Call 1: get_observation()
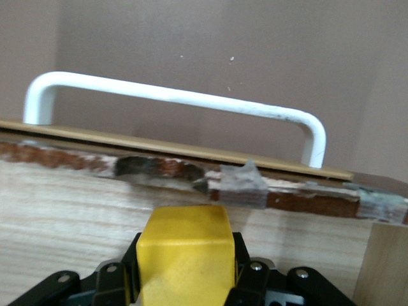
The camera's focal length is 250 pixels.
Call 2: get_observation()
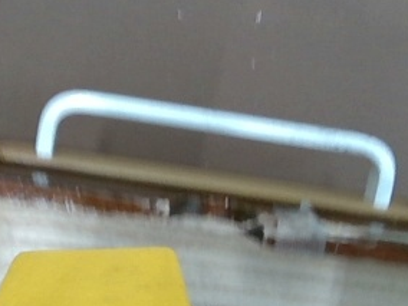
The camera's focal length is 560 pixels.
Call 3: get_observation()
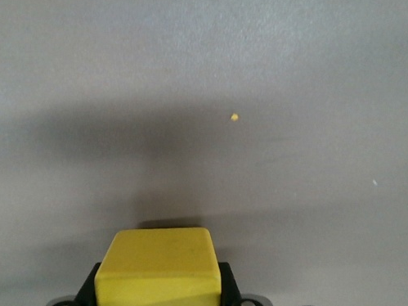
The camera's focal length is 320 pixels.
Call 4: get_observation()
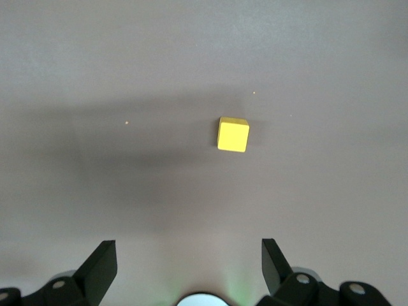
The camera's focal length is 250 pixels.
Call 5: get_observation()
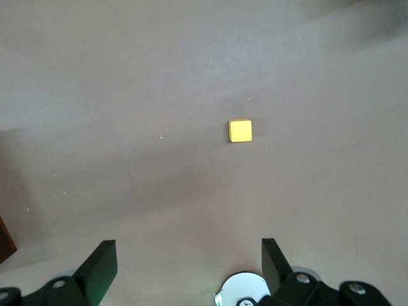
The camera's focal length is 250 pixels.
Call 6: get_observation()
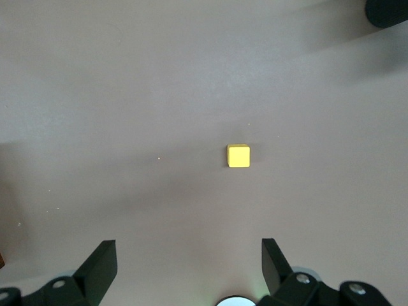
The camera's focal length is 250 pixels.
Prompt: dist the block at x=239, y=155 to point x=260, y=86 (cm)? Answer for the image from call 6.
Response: 18.0

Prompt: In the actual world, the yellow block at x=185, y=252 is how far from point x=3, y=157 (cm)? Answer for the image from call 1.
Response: 8.8

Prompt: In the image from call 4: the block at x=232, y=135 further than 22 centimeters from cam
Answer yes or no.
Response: yes

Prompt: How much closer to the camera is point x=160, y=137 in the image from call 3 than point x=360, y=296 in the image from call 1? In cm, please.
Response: 2.5

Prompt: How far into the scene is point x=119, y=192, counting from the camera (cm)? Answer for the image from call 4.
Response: 53.4

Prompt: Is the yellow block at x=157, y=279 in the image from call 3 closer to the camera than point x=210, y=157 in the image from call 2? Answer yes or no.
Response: yes

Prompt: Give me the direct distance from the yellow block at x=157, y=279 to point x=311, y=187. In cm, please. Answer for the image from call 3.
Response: 9.3

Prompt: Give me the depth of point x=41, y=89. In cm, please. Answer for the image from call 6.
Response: 61.0

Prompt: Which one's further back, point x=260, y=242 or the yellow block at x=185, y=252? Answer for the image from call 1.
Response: point x=260, y=242

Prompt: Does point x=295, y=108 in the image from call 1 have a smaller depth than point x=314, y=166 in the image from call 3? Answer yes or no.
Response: no

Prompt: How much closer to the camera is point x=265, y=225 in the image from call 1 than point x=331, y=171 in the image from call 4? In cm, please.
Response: 32.3

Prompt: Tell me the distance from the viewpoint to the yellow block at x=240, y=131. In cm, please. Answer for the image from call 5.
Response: 59.1

